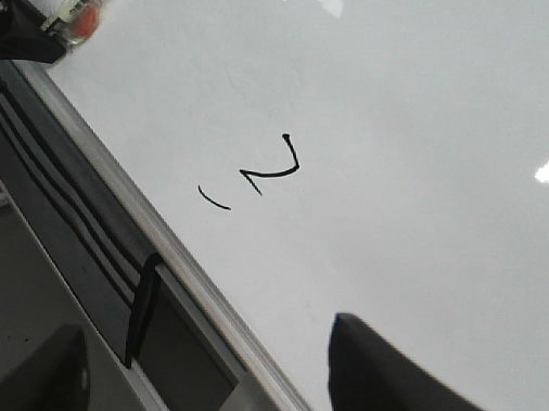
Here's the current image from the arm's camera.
[request] Is the whiteboard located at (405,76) located at the right of the gripper, in this picture?
[reply] yes
[request] Tell me how much farther the gripper must advance to line up with the whiteboard. Use cm.
[reply] That'd be 20.9 cm.
[request] Looking at the wrist camera feed, what's the up/down separation between the whiteboard and the gripper's pointing line, in cm?
[reply] Shift 3.7 cm up to line up.
